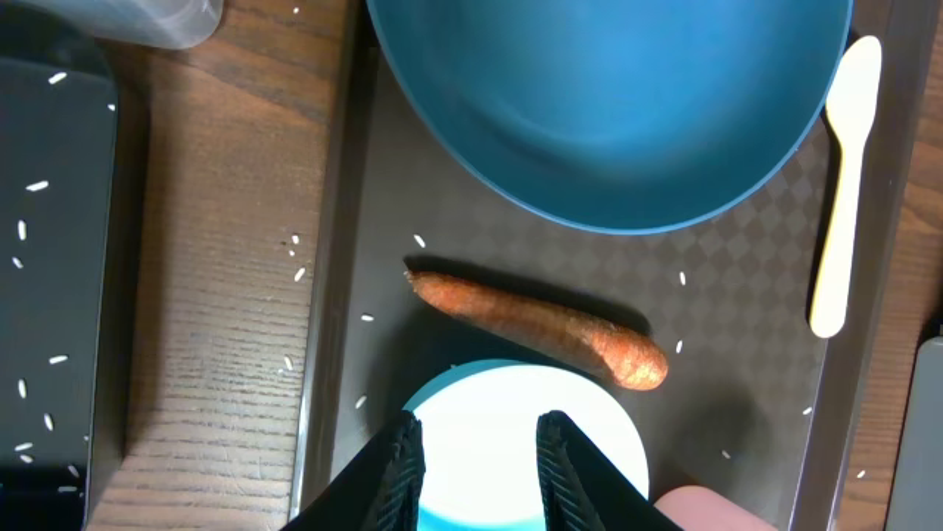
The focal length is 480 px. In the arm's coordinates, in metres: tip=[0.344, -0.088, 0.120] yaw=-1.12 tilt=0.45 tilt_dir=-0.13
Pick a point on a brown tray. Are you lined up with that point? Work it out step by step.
Brown tray: at (734, 441)
Where the gripper would land: (401, 317)
Error right in the image ≈ 0.186 m
Error up in the image ≈ -0.078 m
Image right, in the arm's axes = (cos(yaw), sin(yaw)) = (cos(-1.12), sin(-1.12)) = (0.436, -0.900)
Image up, in the arm's axes = (-sin(yaw), cos(yaw)) = (0.900, 0.436)
Move = error right × image right + error up × image up = 0.186 × (0.436, -0.900) + (-0.078) × (0.900, 0.436) = (0.011, -0.201) m
New position = tip + move = (0.344, -0.088) + (0.011, -0.201) = (0.355, -0.289) m
Length of the move = √(0.011² + (-0.201)²) = 0.201 m
Lined up (within 0.02 m)? 0.201 ≥ 0.02, so no
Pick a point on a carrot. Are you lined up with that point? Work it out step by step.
Carrot: at (578, 338)
Where the gripper would land: (401, 317)
Error right in the image ≈ 0.078 m
Error up in the image ≈ -0.009 m
Image right, in the arm's axes = (cos(yaw), sin(yaw)) = (cos(-1.12), sin(-1.12)) = (0.436, -0.900)
Image up, in the arm's axes = (-sin(yaw), cos(yaw)) = (0.900, 0.436)
Move = error right × image right + error up × image up = 0.078 × (0.436, -0.900) + (-0.009) × (0.900, 0.436) = (0.026, -0.074) m
New position = tip + move = (0.344, -0.088) + (0.026, -0.074) = (0.370, -0.162) m
Length of the move = √(0.026² + (-0.074)²) = 0.078 m
Lined up (within 0.02 m)? 0.078 ≥ 0.02, so no
